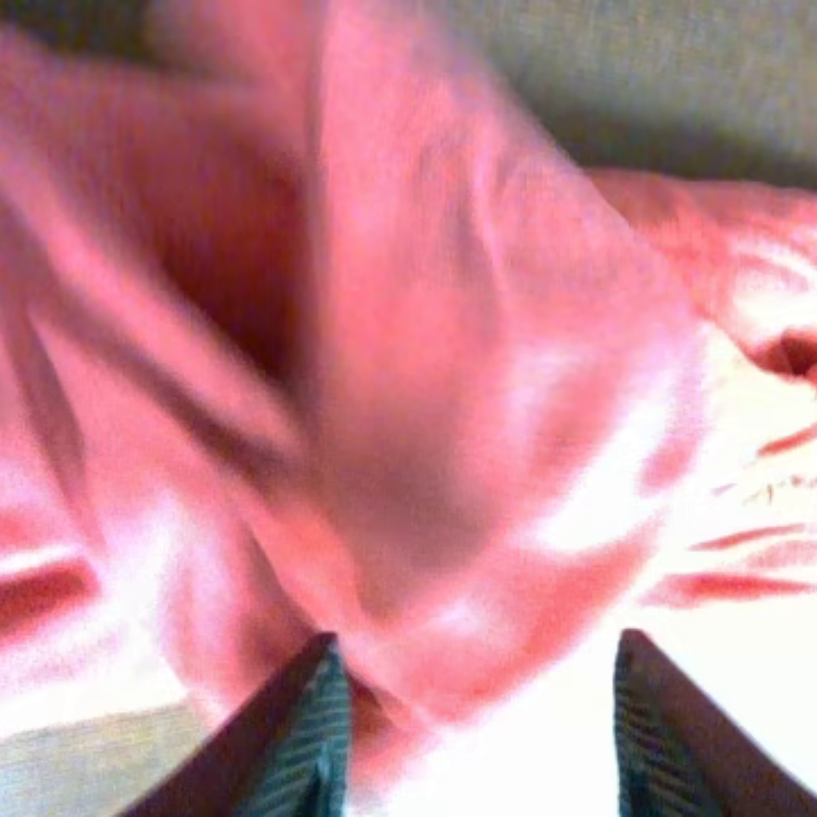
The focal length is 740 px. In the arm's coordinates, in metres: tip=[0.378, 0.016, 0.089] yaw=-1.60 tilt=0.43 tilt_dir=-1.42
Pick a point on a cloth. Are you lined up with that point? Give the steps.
Cloth: pixel (253, 366)
Where the gripper would land: (350, 466)
Error right in the picture ~ -0.016 m
Error up in the picture ~ 0.018 m
Picture right, in the arm's axes = (cos(yaw), sin(yaw)) = (cos(-1.60), sin(-1.60)) = (-0.029, -1.000)
Picture up, in the arm's axes = (-sin(yaw), cos(yaw)) = (1.000, -0.029)
Move = error right * picture right + error up * picture up = -0.016 * (-0.029, -1.000) + 0.018 * (1.000, -0.029) = (0.018, 0.015) m
Goal = tip + move = (0.378, 0.016) + (0.018, 0.015) = (0.396, 0.031) m
Distance to move = sqrt(0.018**2 + 0.015**2) = 0.023 m
Lined up (within 0.02 m)? 0.023 >= 0.02, so no
